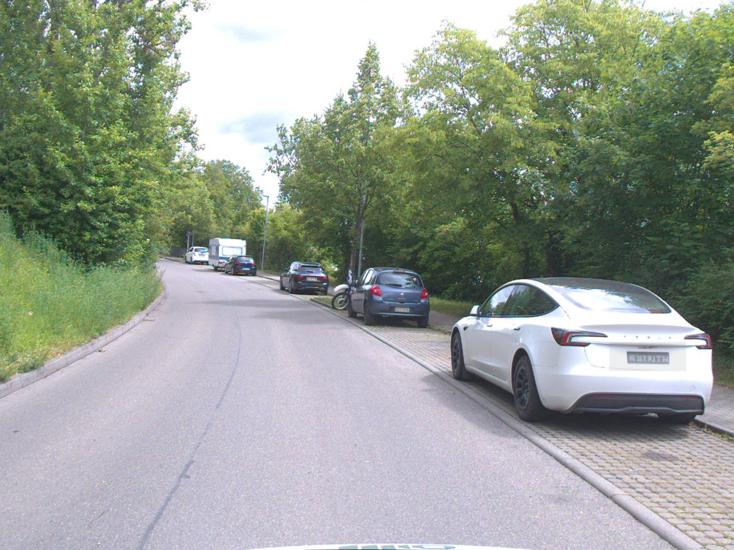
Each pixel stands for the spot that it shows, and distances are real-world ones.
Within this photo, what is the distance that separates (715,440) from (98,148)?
17.7 meters

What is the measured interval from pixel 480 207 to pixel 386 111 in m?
8.82

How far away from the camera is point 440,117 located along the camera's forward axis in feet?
69.3

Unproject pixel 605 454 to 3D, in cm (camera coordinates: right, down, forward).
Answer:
(202, 145, 631)

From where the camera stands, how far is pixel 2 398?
27.5 ft

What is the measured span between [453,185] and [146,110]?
31.5 ft

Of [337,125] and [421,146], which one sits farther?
[337,125]

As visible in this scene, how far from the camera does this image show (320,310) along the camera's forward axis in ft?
80.7

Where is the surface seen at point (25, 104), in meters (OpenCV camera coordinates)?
(-10.32, -4.90, 22.21)

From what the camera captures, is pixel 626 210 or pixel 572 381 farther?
pixel 626 210

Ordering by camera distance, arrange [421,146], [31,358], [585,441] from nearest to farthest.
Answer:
[585,441]
[31,358]
[421,146]

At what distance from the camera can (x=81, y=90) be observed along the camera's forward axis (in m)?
20.0

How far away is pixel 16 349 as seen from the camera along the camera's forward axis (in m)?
10.4

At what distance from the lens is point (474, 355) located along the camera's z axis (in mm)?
9995

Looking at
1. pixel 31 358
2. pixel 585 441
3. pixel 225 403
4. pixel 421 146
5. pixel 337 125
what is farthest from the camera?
pixel 337 125

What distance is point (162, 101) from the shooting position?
2284 cm

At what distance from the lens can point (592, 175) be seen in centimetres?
1547

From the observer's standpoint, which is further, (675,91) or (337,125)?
(337,125)

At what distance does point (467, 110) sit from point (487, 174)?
3371 mm

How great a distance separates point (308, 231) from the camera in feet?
152

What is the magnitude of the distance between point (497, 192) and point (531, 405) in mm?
13777

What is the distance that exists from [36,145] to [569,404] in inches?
731

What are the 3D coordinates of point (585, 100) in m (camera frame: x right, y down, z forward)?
(5.46, -4.16, 18.57)
